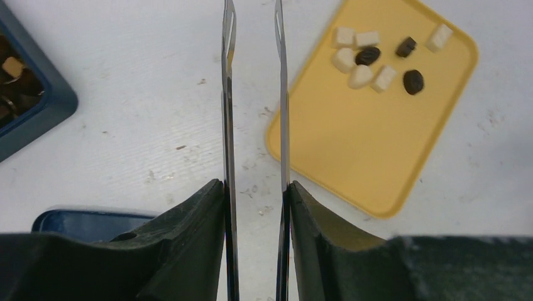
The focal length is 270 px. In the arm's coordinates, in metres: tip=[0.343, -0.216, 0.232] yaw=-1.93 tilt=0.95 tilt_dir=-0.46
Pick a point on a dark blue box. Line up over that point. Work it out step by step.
Dark blue box: pixel (56, 106)
Spot straight below the gripper: (238, 175)
Error right in the picture ≈ -0.208 m
Error up in the picture ≈ 0.076 m
Picture right, in the arm's axes = (cos(yaw), sin(yaw)) = (cos(-1.93), sin(-1.93)) = (-0.352, -0.936)
Picture up, in the arm's axes = (-sin(yaw), cos(yaw)) = (0.936, -0.352)
Move = error right * picture right + error up * picture up = -0.208 * (-0.352, -0.936) + 0.076 * (0.936, -0.352) = (0.144, 0.168) m
Target = tip + move = (0.343, -0.216) + (0.144, 0.168) = (0.487, -0.048) m
Distance to move = sqrt(0.144^2 + 0.168^2) = 0.221 m
Lined up already (within 0.02 m)? 0.221 >= 0.02, so no
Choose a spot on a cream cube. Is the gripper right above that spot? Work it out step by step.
Cream cube: pixel (343, 62)
Spot straight below the gripper: (238, 175)
Error right in the picture ≈ 0.140 m
Error up in the picture ≈ 0.157 m
Picture right, in the arm's axes = (cos(yaw), sin(yaw)) = (cos(-1.93), sin(-1.93)) = (-0.352, -0.936)
Picture up, in the arm's axes = (-sin(yaw), cos(yaw)) = (0.936, -0.352)
Move = error right * picture right + error up * picture up = 0.140 * (-0.352, -0.936) + 0.157 * (0.936, -0.352) = (0.098, -0.186) m
Target = tip + move = (0.343, -0.216) + (0.098, -0.186) = (0.441, -0.402) m
Distance to move = sqrt(0.098^2 + (-0.186)^2) = 0.210 m
Lined up (within 0.02 m)? 0.210 >= 0.02, so no
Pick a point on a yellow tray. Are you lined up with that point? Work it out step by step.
Yellow tray: pixel (365, 133)
Spot straight below the gripper: (238, 175)
Error right in the picture ≈ 0.179 m
Error up in the picture ≈ 0.062 m
Picture right, in the arm's axes = (cos(yaw), sin(yaw)) = (cos(-1.93), sin(-1.93)) = (-0.352, -0.936)
Picture up, in the arm's axes = (-sin(yaw), cos(yaw)) = (0.936, -0.352)
Move = error right * picture right + error up * picture up = 0.179 * (-0.352, -0.936) + 0.062 * (0.936, -0.352) = (-0.005, -0.189) m
Target = tip + move = (0.343, -0.216) + (-0.005, -0.189) = (0.338, -0.405) m
Distance to move = sqrt((-0.005)^2 + (-0.189)^2) = 0.189 m
Lined up (within 0.02 m)? 0.189 >= 0.02, so no
